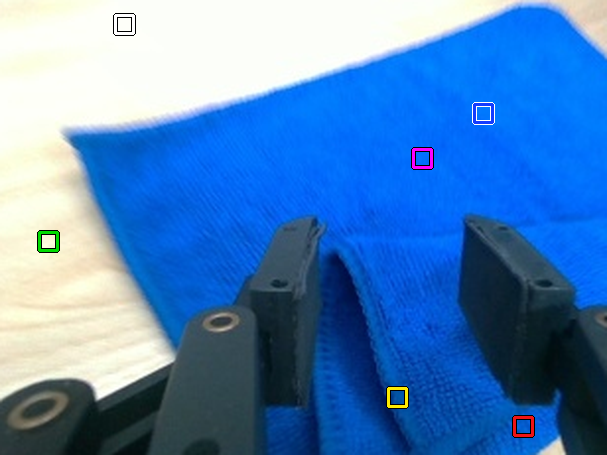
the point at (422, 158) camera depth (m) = 0.18
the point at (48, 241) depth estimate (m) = 0.14
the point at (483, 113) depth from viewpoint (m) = 0.21
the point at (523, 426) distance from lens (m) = 0.10
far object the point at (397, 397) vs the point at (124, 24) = point at (124, 24)
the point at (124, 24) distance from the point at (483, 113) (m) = 0.17
